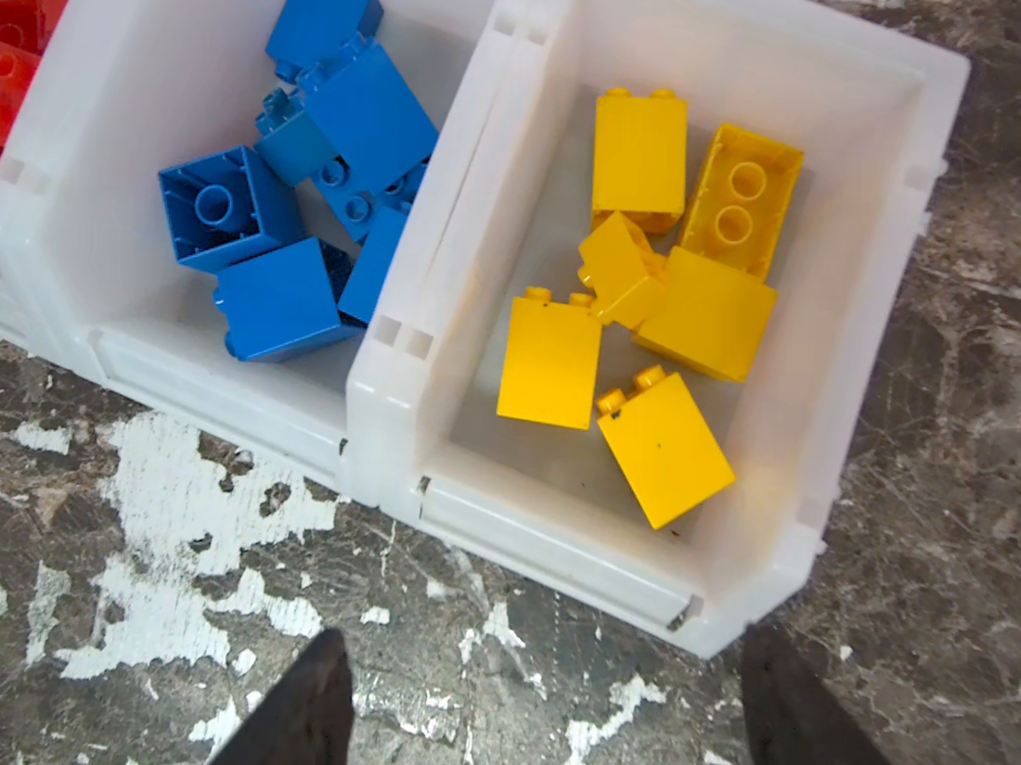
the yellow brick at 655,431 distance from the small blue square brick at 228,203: 7 inches
